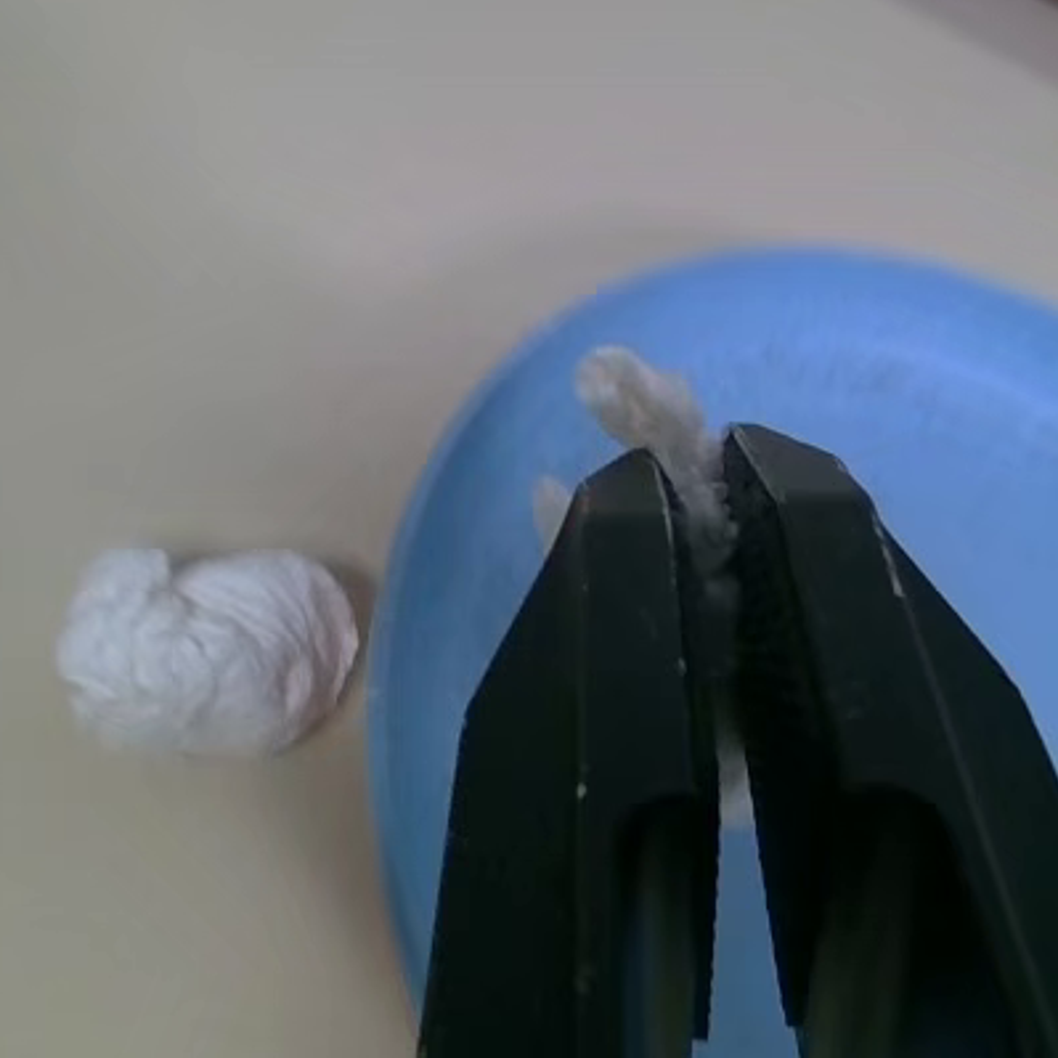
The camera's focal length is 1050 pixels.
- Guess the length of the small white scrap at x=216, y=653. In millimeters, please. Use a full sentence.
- Measured along its longest side, the small white scrap at x=216, y=653 is about 41 millimeters.
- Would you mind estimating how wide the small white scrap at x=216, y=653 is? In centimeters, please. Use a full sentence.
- Width-wise, the small white scrap at x=216, y=653 comes in at 2.8 centimeters.
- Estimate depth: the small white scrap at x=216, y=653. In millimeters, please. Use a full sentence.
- In camera coordinates, the small white scrap at x=216, y=653 has a depth of 145 millimeters.
